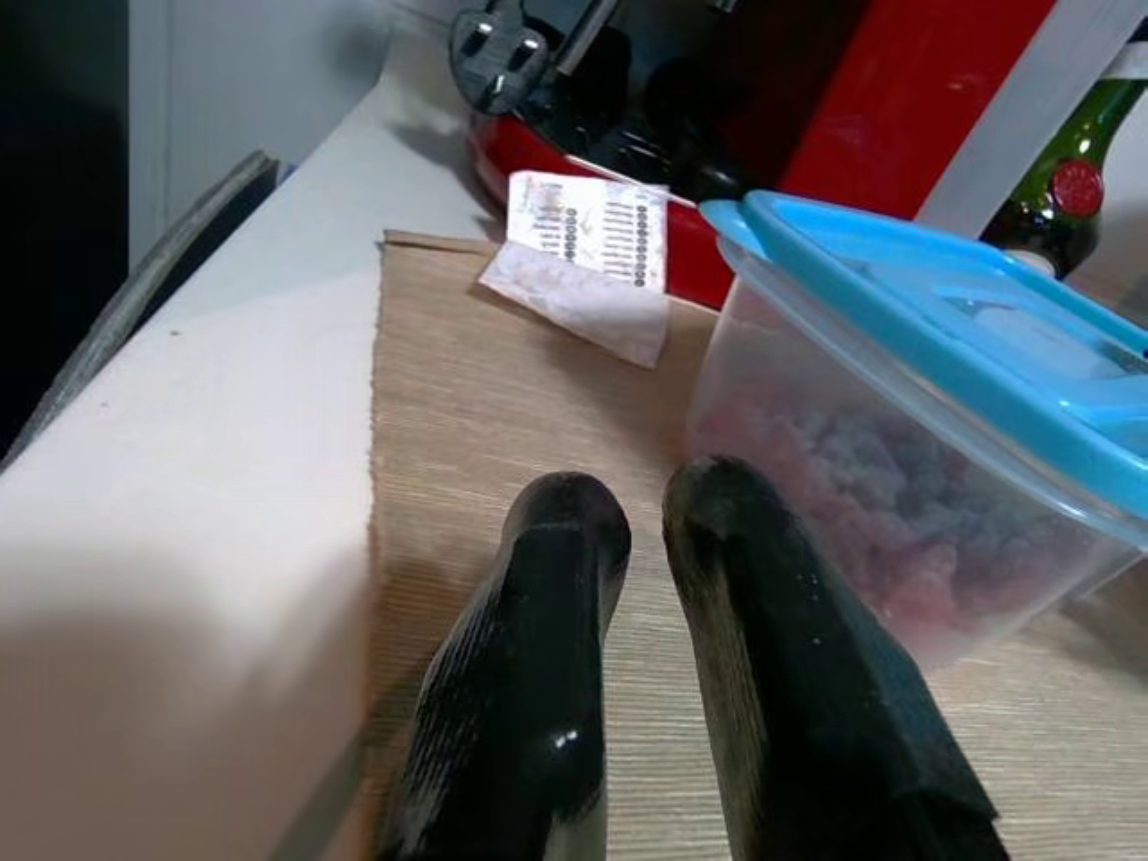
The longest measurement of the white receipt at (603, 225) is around 72 mm.
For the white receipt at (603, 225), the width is 37 mm.
